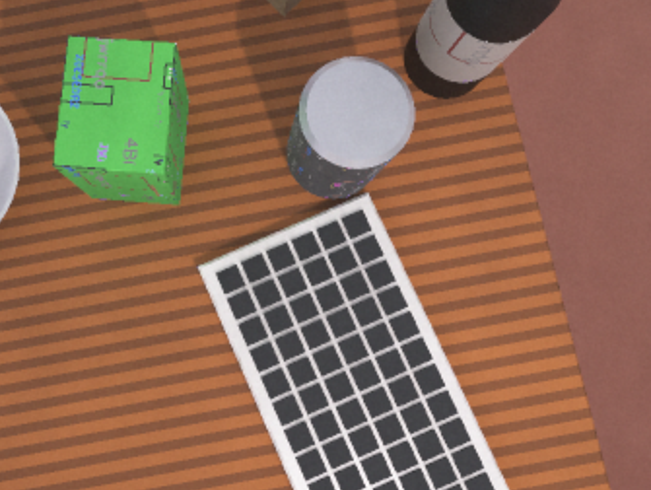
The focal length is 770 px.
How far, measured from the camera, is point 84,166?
0.419 meters

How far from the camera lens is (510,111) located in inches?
22.80

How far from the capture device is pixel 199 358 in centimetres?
53.8

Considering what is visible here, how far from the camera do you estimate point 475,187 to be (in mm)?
571

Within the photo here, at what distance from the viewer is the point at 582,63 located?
4.679 ft

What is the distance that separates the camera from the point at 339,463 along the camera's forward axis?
526mm
